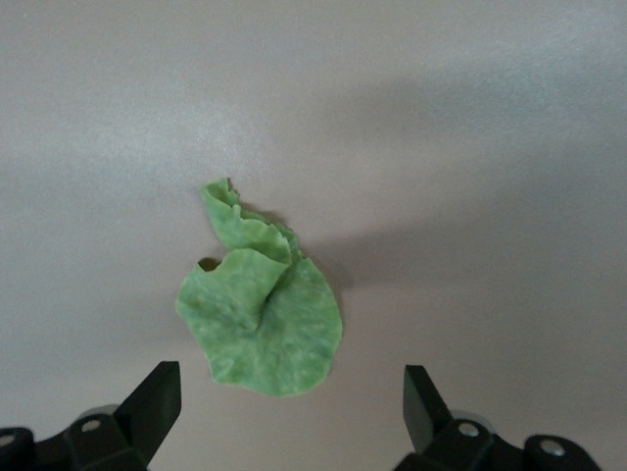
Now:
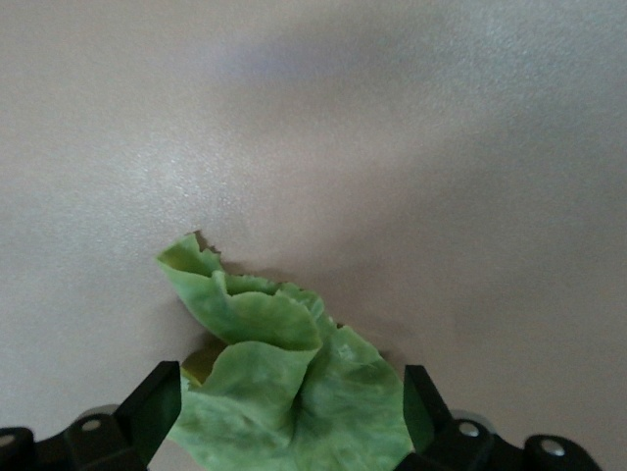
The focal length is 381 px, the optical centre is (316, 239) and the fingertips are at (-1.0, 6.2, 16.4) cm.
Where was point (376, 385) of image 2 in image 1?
[320, 302]
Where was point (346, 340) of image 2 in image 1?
[306, 267]
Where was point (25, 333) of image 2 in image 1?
[99, 221]
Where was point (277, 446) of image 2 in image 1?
[247, 329]
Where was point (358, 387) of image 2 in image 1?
[308, 301]
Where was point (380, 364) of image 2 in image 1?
[325, 288]
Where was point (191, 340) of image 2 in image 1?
[208, 249]
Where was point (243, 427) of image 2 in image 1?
[228, 312]
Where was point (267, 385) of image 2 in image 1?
[252, 280]
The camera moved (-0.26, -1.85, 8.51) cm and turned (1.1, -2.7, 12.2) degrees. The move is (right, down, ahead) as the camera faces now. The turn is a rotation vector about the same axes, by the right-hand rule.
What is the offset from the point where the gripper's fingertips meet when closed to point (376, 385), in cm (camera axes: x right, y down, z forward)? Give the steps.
Match in image 1: (320, 302)
Lens distortion: small
Without the rotation = (320, 302) rotated by (-1.1, 2.7, -12.2) degrees = (352, 305)
Disparity in y = 305 − 385 = -80 px
Pixels from centre = 305 − 239 = 66 px
Depth = (focal length × move down − pixels from centre × move ahead) / disparity = (381 × (-1.85) − 66 × 8.51) / (-80) = (-704.85 − 561.66) / (-80) = -1266.51 / (-80) = 15.8 cm
Right of the camera = (x − centre x) × depth / focal length = (376 − 316) × 15.8 / 381 = 2.5 cm
Down from the camera = (y − centre y) × depth / focal length = (385 − 239) × 15.8 / 381 = 6.1 cm
From the fingertips = (right, down, depth) − fingertips = (2.5, 6.1, 15.8) − (-1.0, 6.2, 16.4) = (3.5, -0.1, -0.6) cm
Between the fingers? maybe
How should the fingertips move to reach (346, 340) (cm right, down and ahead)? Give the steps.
Match in image 1: (306, 267)
Lens distortion: small
Without the rotation = (306, 267) rotated by (-1.1, 2.7, -12.2) degrees = (331, 274)
Disparity in y = 274 − 340 = -66 px
Pixels from centre = 274 − 239 = 35 px
Depth = (focal length × move down − pixels from centre × move ahead) / disparity = (381 × (-1.85) − 35 × 8.51) / (-66) = (-704.85 − 297.85) / (-66) = -1002.7 / (-66) = 15.2 cm
Right of the camera = (x − centre x) × depth / focal length = (346 − 316) × 15.2 / 381 = 1.2 cm
Down from the camera = (y − centre y) × depth / focal length = (340 − 239) × 15.2 / 381 = 4.0 cm
From the fingertips = (right, down, depth) − fingertips = (1.2, 4.0, 15.2) − (-1.0, 6.2, 16.4) = (2.2, -2.2, -1.2) cm
Between the fingers? no
